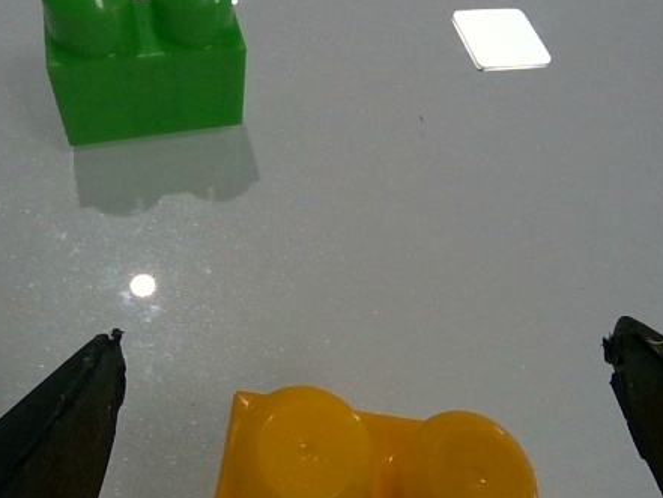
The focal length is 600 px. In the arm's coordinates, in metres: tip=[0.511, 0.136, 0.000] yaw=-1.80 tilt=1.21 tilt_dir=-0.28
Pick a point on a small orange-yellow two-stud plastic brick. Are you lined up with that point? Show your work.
Small orange-yellow two-stud plastic brick: pixel (373, 477)
Going straight down, the gripper lands at: (324, 377)
Offset right in the picture ≈ 0.010 m
Offset up in the picture ≈ -0.017 m
Picture right, in the arm's axes = (cos(yaw), sin(yaw)) = (cos(-1.80), sin(-1.80)) = (-0.227, -0.974)
Picture up, in the arm's axes = (-sin(yaw), cos(yaw)) = (0.974, -0.227)
Move = offset right × picture right + offset up × picture up = 0.010 × (-0.227, -0.974) + (-0.017) × (0.974, -0.227) = (-0.019, -0.006) m
Goal = tip + move = (0.511, 0.136) + (-0.019, -0.006) = (0.492, 0.130) m
Distance to move = √((-0.019)² + (-0.006)²) = 0.01992 m
Lined up (within 0.02 m)? 0.01992 < 0.02, so yes
